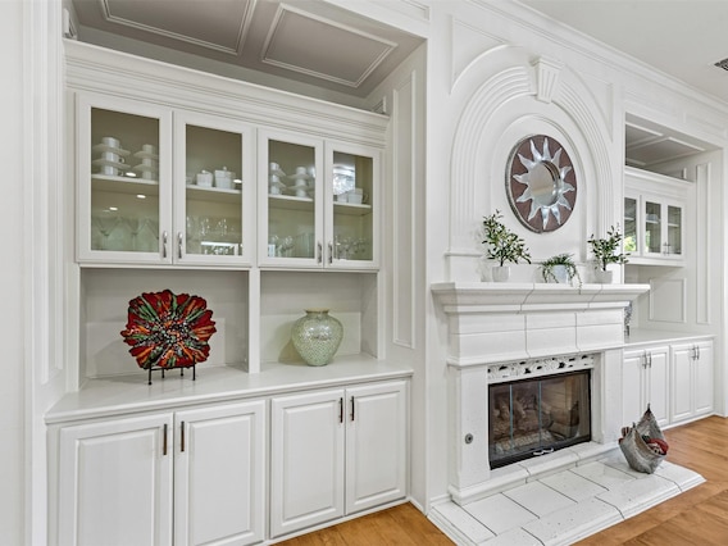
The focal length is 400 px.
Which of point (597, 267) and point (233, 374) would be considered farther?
point (597, 267)

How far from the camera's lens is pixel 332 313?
2902 millimetres

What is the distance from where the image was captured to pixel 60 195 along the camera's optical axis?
184 centimetres

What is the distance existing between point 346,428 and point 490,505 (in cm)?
96

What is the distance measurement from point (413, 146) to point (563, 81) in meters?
1.41

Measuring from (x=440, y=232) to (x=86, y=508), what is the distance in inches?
85.3

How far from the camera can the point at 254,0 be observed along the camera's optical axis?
83.5 inches

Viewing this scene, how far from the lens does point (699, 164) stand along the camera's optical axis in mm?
4242

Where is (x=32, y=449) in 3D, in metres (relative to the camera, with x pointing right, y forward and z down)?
(-1.20, 1.47, 0.64)

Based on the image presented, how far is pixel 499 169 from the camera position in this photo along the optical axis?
2.69 metres

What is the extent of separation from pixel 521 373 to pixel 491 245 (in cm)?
87

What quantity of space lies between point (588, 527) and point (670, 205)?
11.7ft

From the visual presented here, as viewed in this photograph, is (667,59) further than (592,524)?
Yes

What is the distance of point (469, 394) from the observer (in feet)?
7.83

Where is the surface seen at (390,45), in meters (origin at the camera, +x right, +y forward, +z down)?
(0.16, 2.45, -1.39)

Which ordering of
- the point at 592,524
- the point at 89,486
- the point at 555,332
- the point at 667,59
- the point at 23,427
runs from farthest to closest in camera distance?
the point at 667,59 → the point at 555,332 → the point at 592,524 → the point at 89,486 → the point at 23,427

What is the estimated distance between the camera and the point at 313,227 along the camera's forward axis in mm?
2500

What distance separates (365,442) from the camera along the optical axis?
91.0 inches

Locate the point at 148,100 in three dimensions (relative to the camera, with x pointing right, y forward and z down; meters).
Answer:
(-1.12, 2.10, -0.89)

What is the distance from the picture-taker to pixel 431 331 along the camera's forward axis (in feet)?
7.74

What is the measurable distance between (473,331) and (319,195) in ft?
4.11

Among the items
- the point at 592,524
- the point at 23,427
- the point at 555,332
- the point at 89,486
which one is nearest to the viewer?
the point at 23,427

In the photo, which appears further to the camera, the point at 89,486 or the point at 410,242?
the point at 410,242
